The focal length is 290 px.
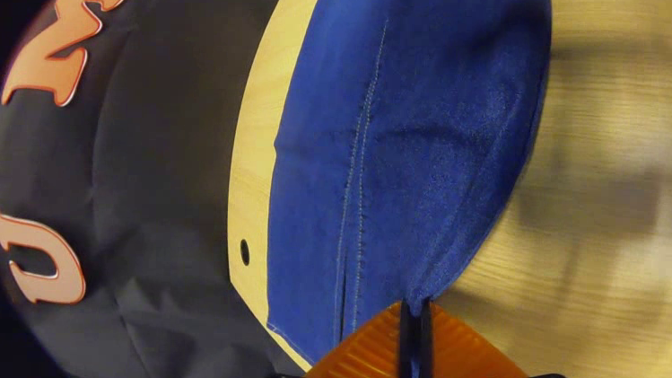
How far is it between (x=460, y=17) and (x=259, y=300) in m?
0.531

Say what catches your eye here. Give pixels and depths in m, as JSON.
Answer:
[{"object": "blue jeans", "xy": [414, 101], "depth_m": 0.185}, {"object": "wooden table", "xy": [648, 128], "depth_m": 0.068}]

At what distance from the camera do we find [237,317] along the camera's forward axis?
663mm

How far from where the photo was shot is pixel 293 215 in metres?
0.328

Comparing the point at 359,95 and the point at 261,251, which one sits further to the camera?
the point at 261,251

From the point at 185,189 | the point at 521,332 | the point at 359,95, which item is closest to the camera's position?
the point at 521,332

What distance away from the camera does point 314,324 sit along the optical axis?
289 millimetres

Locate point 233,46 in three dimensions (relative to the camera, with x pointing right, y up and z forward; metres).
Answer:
(-0.263, 0.364, 0.567)

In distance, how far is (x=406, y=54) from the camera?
7.59 inches

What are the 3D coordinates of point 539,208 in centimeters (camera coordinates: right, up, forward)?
(10.1, -1.2, 11.7)

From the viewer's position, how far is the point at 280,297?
36.7 centimetres

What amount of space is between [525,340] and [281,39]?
58.4 cm

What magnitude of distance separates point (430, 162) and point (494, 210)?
0.054 metres

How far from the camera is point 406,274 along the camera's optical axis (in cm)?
18.1

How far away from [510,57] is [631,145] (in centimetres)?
8.9

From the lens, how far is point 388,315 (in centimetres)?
12.9

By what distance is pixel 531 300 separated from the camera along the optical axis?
0.116 meters

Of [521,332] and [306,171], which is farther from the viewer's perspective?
[306,171]
